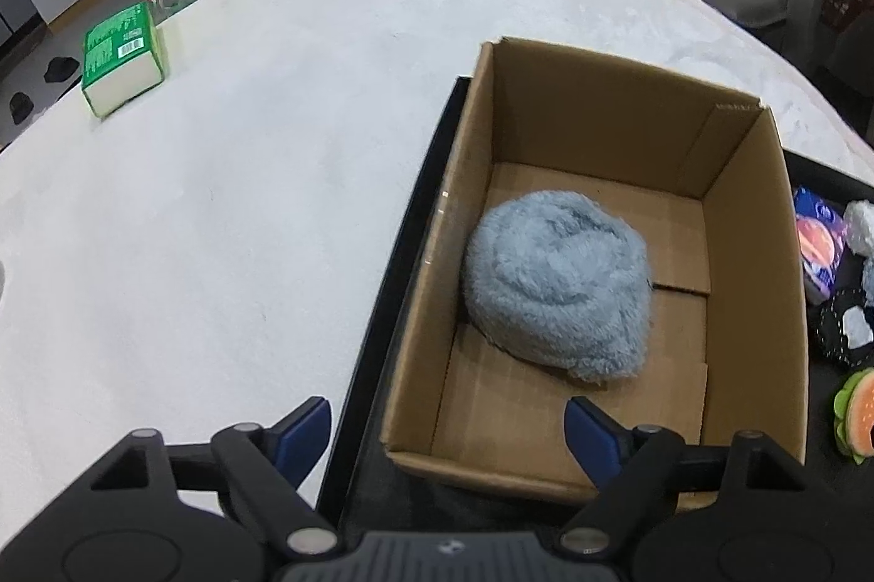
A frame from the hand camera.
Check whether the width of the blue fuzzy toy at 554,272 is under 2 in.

Nope

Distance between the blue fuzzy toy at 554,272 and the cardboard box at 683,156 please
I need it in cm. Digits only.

13.0

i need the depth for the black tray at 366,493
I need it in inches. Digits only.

8.5

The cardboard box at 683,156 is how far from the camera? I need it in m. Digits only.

0.232

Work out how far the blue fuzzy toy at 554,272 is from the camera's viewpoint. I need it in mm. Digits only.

173

